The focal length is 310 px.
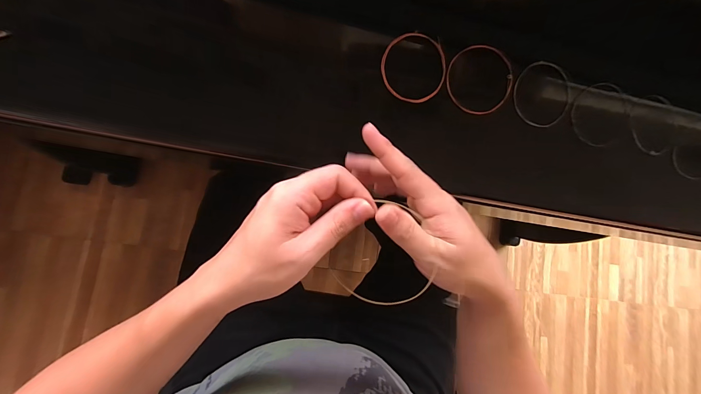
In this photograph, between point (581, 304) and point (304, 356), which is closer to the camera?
point (304, 356)

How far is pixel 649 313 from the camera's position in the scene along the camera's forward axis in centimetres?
121.4

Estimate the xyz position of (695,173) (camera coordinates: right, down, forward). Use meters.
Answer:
(0.437, -0.029, 0.391)

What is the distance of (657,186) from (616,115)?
12.0cm

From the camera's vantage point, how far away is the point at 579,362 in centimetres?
117.2

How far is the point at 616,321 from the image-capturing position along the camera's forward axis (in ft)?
3.93

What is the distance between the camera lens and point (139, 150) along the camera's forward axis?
38.66 inches

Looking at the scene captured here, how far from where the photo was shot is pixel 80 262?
3.085ft

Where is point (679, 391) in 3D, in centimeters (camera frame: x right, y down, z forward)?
(127.0, 75.1, 119.3)

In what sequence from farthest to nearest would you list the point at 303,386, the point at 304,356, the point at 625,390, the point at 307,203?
the point at 625,390 → the point at 304,356 → the point at 303,386 → the point at 307,203

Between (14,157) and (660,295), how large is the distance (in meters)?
2.33

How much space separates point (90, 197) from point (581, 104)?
1266 mm

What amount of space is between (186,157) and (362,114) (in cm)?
66.5

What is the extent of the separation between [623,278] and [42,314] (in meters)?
1.99

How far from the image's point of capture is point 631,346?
3.913ft

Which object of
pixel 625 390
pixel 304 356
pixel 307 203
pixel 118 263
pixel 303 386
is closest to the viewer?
pixel 307 203

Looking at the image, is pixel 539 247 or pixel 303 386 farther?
pixel 539 247

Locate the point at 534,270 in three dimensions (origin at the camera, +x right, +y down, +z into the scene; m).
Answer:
(0.703, 0.280, 1.182)

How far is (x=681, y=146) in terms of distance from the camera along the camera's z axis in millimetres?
379

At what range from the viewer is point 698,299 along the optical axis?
1244mm

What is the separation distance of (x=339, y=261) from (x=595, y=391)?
1090 millimetres

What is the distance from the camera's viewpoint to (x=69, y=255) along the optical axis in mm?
981

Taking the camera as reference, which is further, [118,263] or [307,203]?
[118,263]
